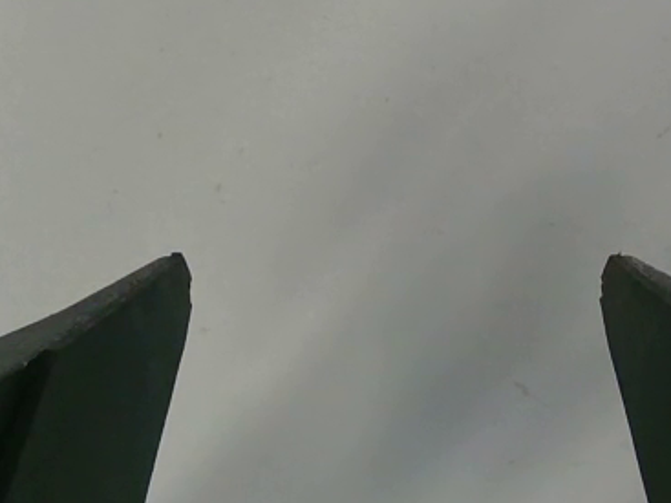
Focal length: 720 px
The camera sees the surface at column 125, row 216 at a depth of 343 mm.
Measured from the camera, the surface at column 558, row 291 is 302 mm away.
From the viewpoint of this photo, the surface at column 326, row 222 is 325 mm away.
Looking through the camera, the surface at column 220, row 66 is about 342 mm away.
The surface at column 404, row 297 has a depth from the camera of 314 mm.
